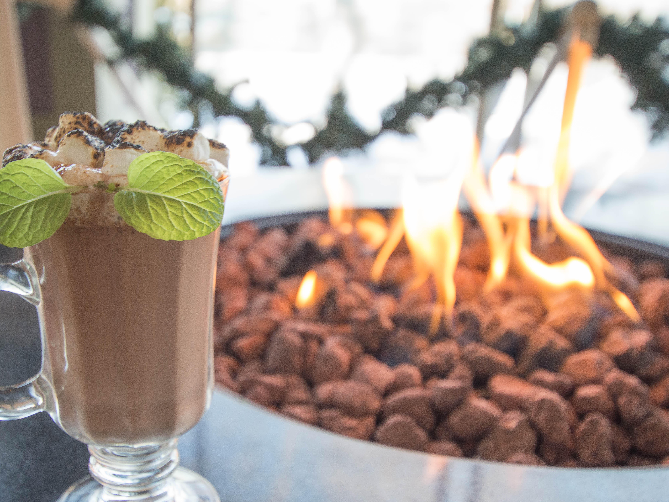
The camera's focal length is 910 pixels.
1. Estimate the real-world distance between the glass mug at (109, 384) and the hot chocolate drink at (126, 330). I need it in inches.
roughly 0.8 inches
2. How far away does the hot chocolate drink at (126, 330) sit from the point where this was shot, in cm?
Around 31.0 centimeters.
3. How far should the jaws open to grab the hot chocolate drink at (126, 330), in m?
Somewhere near 0.076 meters.
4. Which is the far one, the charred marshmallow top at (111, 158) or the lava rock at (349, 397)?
It would be the lava rock.
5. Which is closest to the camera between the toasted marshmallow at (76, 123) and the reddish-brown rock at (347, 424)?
The closer one is the toasted marshmallow.
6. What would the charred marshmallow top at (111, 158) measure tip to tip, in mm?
Looks like 75 millimeters.
